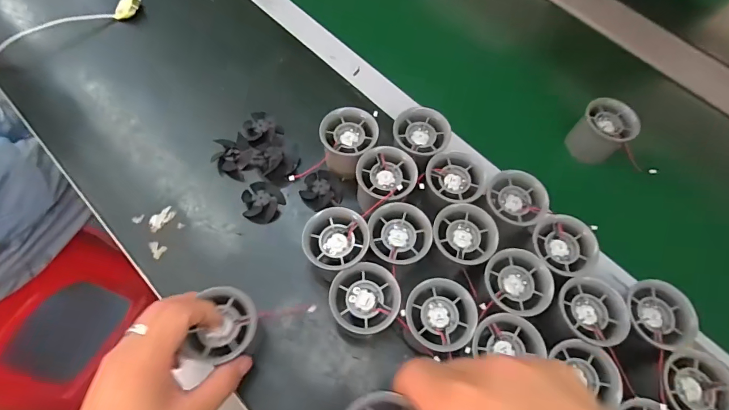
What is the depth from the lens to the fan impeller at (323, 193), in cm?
41.7
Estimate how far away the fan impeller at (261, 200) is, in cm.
40.7
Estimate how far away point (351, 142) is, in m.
0.385
